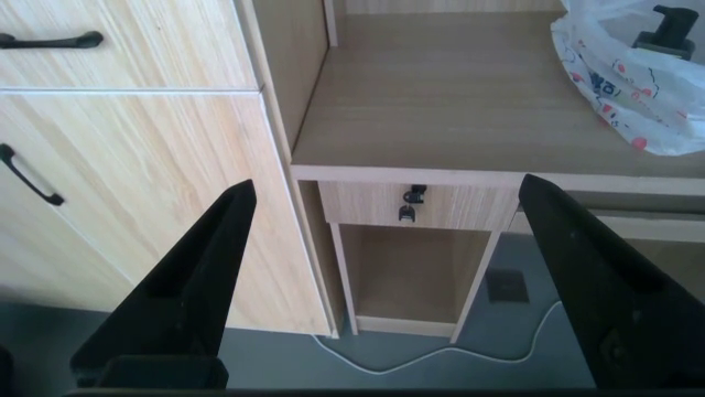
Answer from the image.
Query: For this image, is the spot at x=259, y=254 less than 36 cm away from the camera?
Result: No.
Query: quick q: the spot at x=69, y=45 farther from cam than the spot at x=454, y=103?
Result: No.
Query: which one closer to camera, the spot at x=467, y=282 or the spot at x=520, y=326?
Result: spot at x=467, y=282
